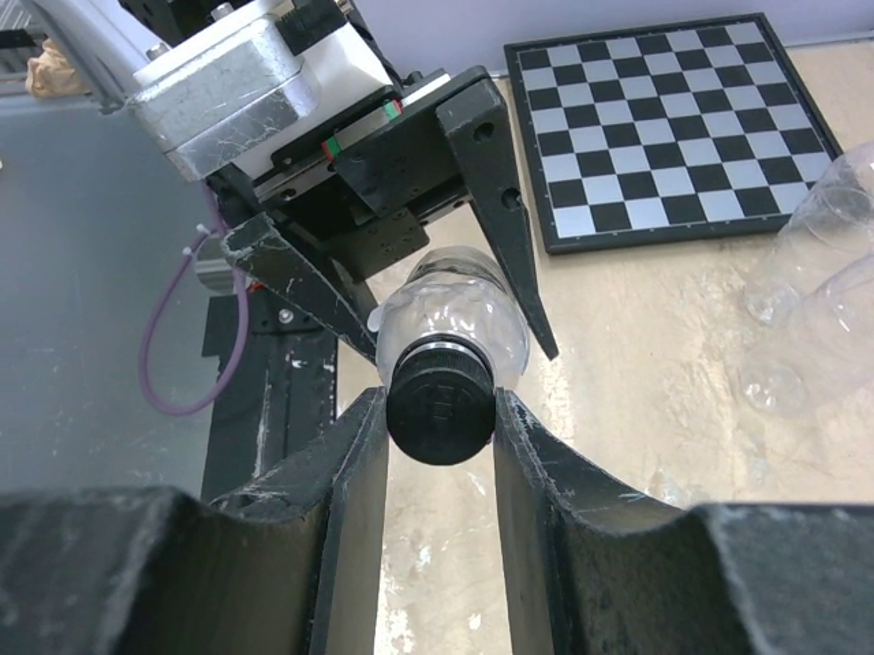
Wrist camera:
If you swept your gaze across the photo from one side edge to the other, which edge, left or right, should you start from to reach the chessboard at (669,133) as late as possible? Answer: left
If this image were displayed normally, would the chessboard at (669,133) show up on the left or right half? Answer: right
